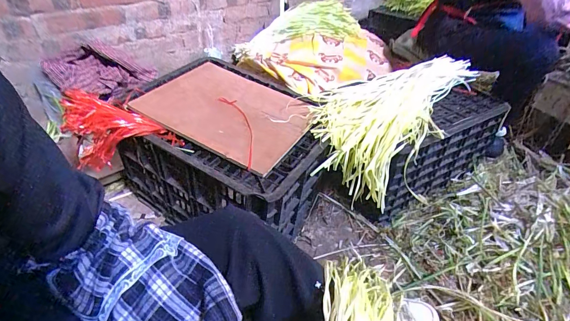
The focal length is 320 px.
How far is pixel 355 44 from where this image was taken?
4.496 ft

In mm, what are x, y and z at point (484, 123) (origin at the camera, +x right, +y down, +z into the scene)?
(569, -106, 898)

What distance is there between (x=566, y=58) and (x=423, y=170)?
90.9 cm

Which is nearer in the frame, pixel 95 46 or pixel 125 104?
pixel 125 104

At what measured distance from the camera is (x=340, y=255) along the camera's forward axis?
81.9 cm

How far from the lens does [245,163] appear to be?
0.642 meters

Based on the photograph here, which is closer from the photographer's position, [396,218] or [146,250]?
[146,250]

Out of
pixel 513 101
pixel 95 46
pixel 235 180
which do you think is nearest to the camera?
pixel 235 180

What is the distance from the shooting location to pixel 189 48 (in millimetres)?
1271

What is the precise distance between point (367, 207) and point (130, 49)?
99.4cm

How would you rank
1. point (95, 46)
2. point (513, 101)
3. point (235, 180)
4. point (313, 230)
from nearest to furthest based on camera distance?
point (235, 180) < point (313, 230) < point (95, 46) < point (513, 101)

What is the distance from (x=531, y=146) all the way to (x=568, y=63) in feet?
1.087

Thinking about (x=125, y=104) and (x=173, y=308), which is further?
(x=125, y=104)

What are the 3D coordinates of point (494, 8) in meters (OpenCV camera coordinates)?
(0.794, -0.575, 1.192)

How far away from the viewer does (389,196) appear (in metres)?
0.837

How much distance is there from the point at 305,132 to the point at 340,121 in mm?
93

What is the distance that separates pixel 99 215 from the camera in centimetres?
33.5

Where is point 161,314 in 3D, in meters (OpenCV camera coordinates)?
(-0.125, 0.155, 0.317)

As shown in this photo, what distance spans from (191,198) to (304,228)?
1.092ft

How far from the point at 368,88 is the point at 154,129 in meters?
0.570

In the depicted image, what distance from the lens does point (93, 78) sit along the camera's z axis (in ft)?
3.167

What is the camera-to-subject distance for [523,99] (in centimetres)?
124.2

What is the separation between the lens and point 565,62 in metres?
1.229
